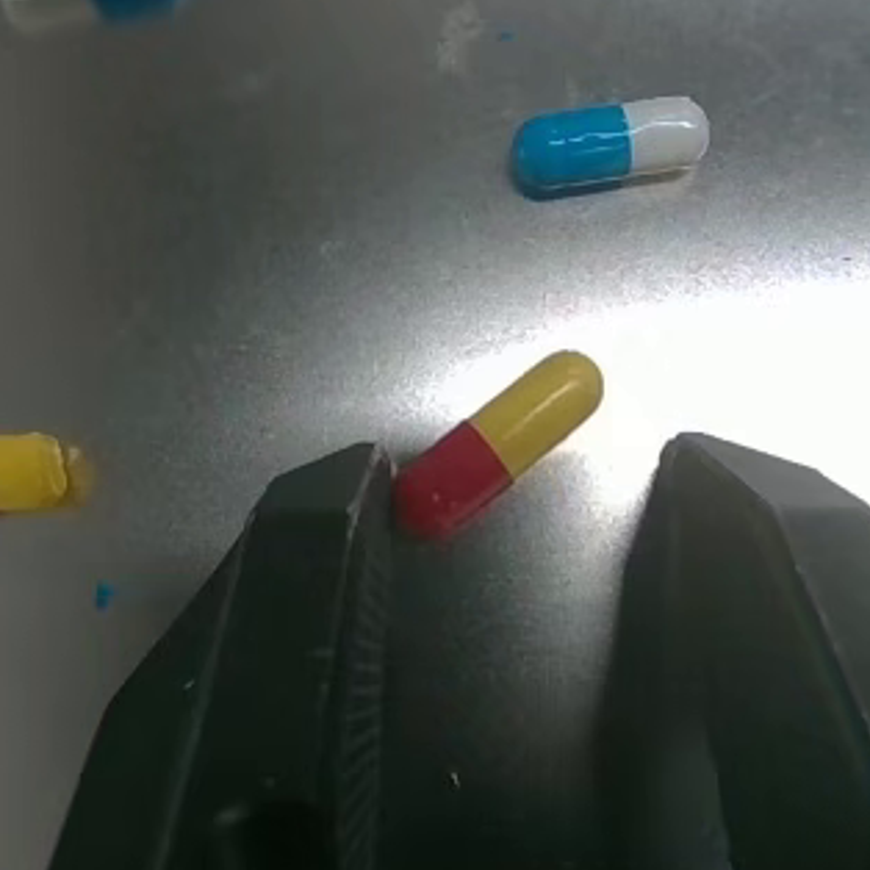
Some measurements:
Question: What is the longest measurement of the red-yellow capsule @ <530, 416>?
Answer: Approximately 23 mm.

